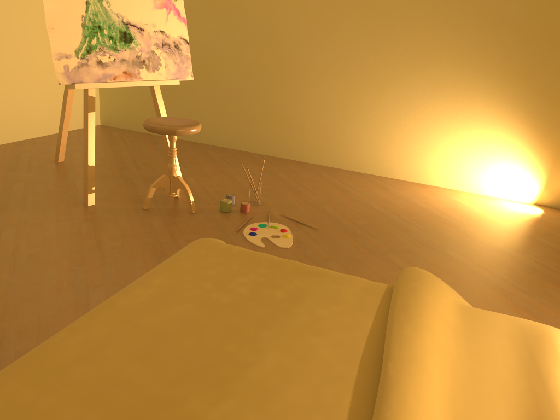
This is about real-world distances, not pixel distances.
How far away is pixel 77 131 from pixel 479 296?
4.11 meters

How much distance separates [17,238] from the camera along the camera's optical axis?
8.31ft

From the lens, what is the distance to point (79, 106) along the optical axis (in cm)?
493

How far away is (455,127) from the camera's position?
3.94 metres

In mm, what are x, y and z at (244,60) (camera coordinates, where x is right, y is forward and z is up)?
(-323, 4444, 1365)

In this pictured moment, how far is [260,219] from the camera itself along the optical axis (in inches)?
121

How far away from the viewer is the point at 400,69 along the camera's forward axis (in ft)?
13.0

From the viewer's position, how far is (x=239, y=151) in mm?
4695

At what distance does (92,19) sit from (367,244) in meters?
2.11

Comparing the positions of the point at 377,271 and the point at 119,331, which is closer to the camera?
the point at 119,331

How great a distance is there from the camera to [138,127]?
5.10 meters

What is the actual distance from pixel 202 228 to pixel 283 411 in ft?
6.48

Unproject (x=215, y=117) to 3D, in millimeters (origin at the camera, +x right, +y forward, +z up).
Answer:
(-626, 4726, 903)

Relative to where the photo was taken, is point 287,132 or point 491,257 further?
point 287,132

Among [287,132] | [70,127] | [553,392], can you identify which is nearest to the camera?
[553,392]

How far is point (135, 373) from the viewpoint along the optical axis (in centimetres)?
103

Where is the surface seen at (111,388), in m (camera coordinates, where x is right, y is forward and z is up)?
(-0.34, 0.99, -0.36)

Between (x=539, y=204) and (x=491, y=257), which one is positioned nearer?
(x=491, y=257)

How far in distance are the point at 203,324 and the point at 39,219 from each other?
1972 millimetres

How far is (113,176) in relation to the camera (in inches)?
143

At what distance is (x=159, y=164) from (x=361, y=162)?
1754 millimetres

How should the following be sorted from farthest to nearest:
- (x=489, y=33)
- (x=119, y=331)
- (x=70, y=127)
(x=70, y=127) > (x=489, y=33) > (x=119, y=331)

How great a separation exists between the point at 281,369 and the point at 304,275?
0.46 m
